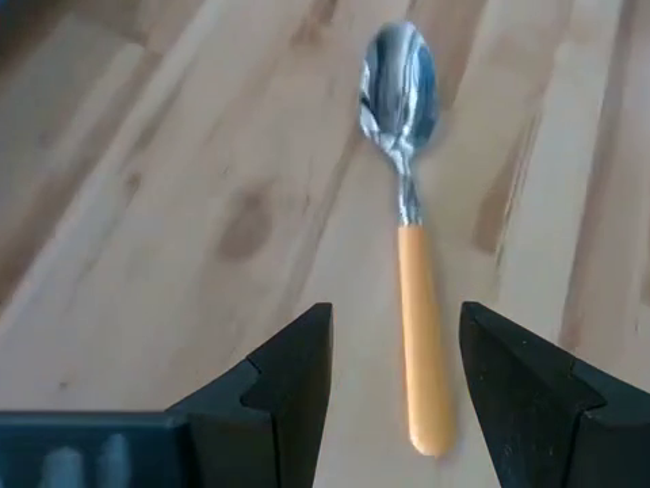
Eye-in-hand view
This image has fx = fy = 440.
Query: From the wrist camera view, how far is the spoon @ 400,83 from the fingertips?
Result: 0.137 m
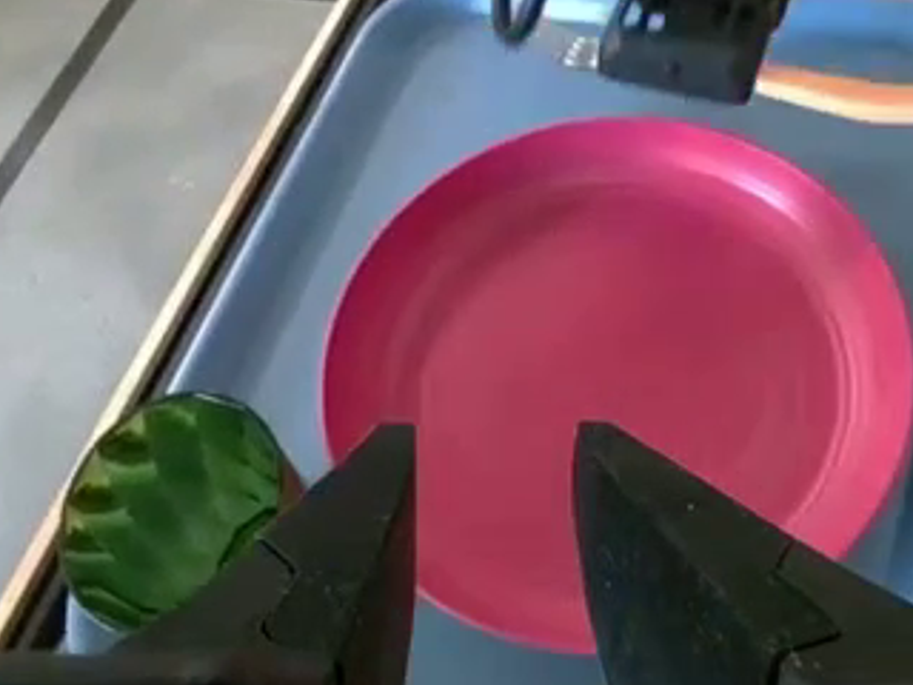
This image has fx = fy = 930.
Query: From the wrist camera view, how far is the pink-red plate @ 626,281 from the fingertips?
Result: 0.346 m
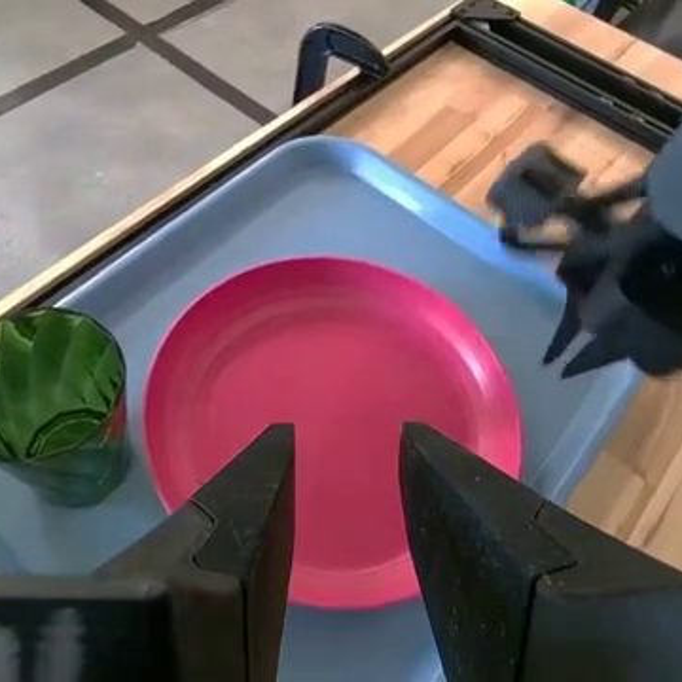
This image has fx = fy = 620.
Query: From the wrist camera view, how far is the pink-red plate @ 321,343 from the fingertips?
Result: 0.354 m
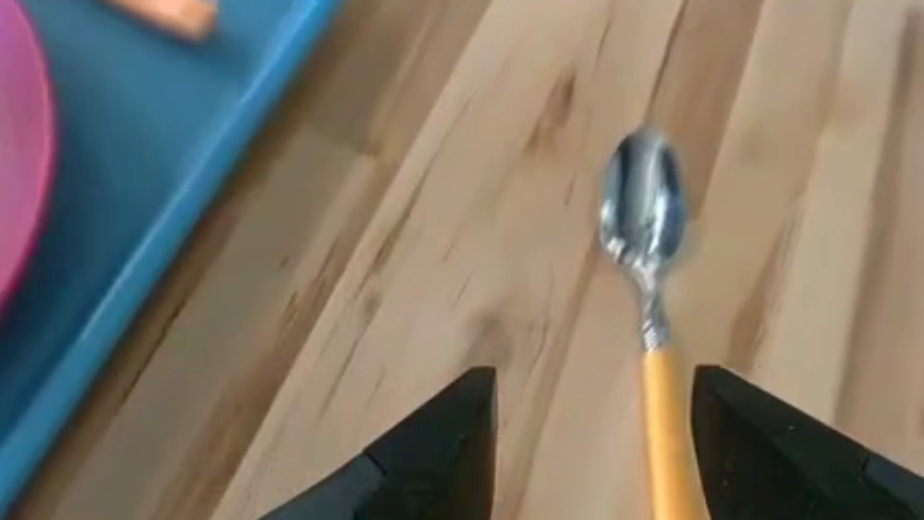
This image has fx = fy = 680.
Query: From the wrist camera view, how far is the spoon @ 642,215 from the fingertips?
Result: 0.195 m
